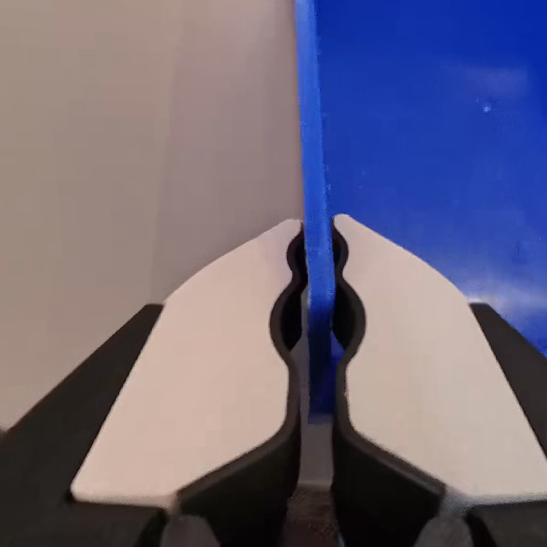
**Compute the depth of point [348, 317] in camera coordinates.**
about 3.8 inches

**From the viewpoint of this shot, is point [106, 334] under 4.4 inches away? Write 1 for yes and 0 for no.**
0

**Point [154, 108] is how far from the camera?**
about 9.0 inches

